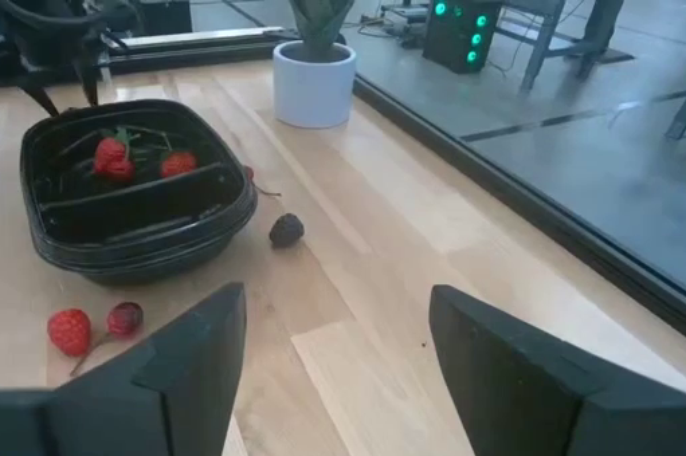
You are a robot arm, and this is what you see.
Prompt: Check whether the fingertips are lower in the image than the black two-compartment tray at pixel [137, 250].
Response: Yes

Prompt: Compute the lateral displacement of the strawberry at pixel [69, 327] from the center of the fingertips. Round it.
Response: 14 cm to the left

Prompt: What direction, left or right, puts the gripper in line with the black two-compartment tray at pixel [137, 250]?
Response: Left

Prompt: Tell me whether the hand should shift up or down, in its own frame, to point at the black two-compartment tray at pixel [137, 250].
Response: Down

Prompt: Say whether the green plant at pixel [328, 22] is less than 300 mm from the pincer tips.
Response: No

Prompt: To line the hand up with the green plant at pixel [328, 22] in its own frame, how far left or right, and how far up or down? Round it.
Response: 2 cm to the right, 11 cm up

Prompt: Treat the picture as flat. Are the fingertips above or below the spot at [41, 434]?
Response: Above

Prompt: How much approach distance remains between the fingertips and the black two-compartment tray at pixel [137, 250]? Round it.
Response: 15 cm

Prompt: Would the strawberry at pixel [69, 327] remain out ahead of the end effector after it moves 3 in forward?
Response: Yes

